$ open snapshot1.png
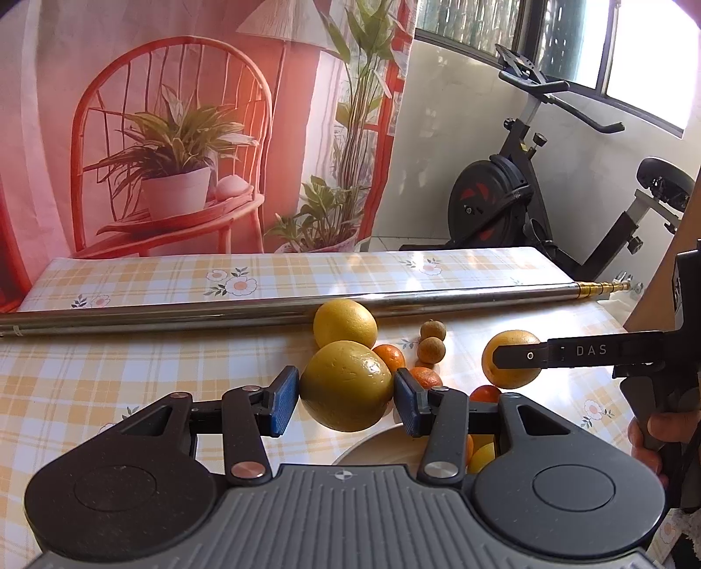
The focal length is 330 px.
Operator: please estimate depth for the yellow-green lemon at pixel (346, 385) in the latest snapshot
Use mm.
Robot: 134 millimetres or so.
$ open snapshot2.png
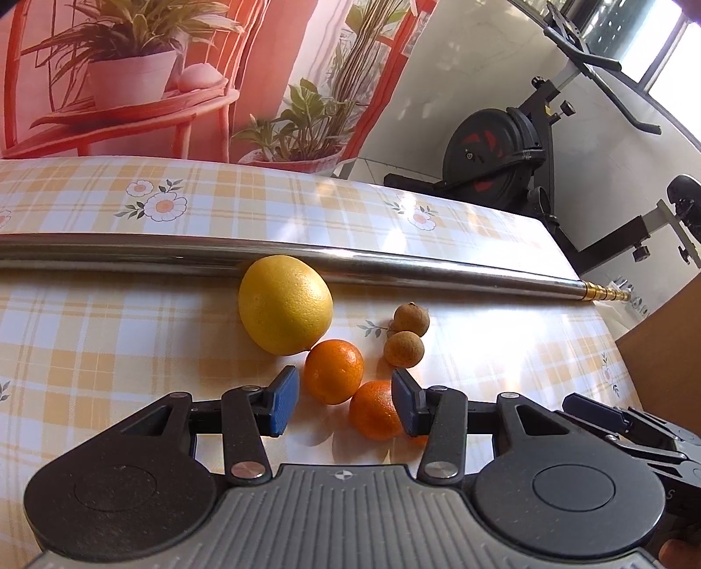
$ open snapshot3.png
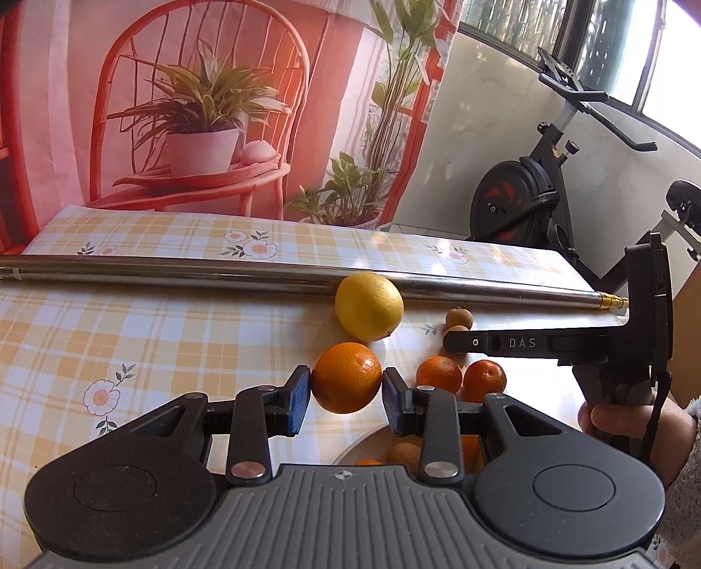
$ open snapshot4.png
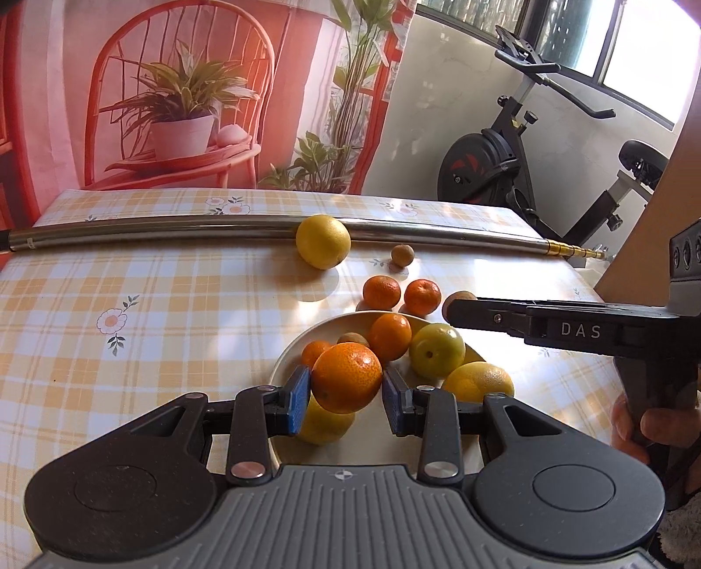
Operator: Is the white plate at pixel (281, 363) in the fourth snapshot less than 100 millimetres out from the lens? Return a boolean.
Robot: False
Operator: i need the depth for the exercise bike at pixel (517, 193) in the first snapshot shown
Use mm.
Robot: Its depth is about 1043 millimetres.
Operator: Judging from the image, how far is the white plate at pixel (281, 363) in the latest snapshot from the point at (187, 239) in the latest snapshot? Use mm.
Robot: About 216 millimetres, straight-line.
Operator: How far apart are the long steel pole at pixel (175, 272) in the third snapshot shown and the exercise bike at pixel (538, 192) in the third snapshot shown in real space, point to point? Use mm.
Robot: They're about 1219 millimetres apart.
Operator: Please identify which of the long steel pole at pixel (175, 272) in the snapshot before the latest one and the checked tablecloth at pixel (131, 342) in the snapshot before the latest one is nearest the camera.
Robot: It looks like the checked tablecloth is nearer.
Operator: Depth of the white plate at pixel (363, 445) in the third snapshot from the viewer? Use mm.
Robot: Its depth is about 185 millimetres.
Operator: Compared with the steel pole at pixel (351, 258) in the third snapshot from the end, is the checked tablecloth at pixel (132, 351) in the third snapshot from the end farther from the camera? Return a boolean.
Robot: False
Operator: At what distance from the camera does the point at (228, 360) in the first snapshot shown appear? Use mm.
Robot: Looks like 286 millimetres.
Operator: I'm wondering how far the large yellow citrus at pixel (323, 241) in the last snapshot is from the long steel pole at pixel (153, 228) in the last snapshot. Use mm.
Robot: approx 194 millimetres
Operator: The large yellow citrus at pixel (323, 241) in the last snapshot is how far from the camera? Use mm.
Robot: Its depth is about 326 millimetres.
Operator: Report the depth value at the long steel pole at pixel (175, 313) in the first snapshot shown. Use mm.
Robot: Roughly 289 millimetres.
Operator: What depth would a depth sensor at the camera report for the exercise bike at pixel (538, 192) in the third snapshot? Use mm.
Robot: Its depth is about 1026 millimetres.
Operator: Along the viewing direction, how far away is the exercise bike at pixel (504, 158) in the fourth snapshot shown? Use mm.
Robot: Estimated at 1086 millimetres.
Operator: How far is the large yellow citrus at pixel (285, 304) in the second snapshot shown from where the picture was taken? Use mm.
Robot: I'd estimate 175 millimetres.
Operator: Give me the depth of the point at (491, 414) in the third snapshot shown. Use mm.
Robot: Depth: 81 millimetres.
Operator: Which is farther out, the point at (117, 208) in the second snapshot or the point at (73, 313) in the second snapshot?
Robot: The point at (117, 208) in the second snapshot is further.
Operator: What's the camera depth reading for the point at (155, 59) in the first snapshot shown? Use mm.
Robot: I'd say 347 millimetres.
